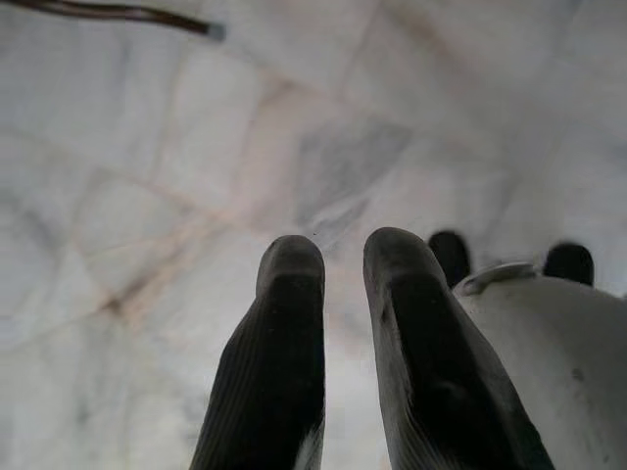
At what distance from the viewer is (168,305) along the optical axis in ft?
2.413

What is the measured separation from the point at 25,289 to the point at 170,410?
0.381 meters

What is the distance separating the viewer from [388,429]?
0.075 metres

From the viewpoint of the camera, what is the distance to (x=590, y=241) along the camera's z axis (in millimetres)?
615

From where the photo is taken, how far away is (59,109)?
0.816 metres

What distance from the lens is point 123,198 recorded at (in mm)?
771

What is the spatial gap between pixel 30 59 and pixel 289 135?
0.583 metres

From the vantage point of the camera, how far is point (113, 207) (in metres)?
0.777

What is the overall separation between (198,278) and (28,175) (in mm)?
432

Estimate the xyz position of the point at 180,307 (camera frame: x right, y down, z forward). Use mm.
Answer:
(-240, 133, 729)

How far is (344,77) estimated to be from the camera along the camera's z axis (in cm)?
66.4

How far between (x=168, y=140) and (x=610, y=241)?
755 millimetres

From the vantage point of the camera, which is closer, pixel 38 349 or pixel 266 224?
pixel 266 224

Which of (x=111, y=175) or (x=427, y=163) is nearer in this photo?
(x=427, y=163)

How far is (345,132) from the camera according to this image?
0.665m

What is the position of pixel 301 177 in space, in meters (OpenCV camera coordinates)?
(-0.022, -0.093, 0.678)

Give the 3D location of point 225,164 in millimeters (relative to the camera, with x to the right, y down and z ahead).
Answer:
(-153, -119, 704)

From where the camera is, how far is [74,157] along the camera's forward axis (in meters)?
0.806

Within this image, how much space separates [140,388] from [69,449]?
207 mm

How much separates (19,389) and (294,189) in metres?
0.686

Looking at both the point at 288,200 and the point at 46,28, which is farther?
the point at 46,28
